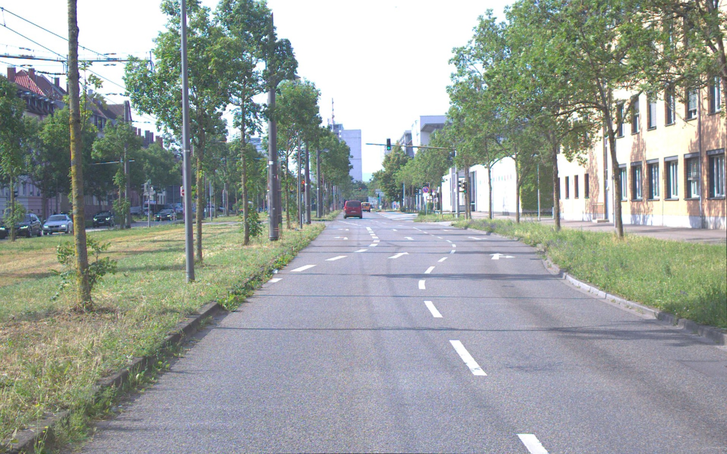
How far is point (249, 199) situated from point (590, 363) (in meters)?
29.7

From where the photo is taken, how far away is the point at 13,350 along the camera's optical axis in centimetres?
1224

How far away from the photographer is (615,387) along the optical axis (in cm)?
1120

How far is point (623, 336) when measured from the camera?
15.6 metres

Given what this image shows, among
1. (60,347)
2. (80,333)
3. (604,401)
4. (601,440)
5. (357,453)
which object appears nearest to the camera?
(357,453)

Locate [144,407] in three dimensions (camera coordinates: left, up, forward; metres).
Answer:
(1.64, -1.40, 9.84)

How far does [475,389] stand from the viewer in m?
11.0

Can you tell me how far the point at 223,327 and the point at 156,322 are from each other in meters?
1.39

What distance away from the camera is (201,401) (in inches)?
405

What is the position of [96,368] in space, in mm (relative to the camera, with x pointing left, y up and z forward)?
(2220, -1216, 10873)

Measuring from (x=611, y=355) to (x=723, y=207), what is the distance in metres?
42.8

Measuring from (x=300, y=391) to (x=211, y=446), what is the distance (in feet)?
8.53

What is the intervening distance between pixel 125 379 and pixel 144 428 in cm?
143

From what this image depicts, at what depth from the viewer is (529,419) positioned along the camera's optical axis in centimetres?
956

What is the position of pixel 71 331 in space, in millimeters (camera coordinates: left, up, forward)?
(3123, -1172, 13986)

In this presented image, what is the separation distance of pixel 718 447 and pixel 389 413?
8.07ft

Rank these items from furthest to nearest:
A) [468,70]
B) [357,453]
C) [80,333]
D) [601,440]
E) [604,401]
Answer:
[468,70] > [80,333] > [604,401] > [601,440] > [357,453]

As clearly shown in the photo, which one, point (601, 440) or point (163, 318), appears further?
point (163, 318)

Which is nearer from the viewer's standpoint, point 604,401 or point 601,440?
point 601,440

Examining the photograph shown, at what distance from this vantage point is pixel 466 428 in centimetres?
906

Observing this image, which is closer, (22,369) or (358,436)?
(358,436)

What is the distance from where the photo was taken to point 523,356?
1344 centimetres

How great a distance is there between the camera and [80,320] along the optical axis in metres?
15.3
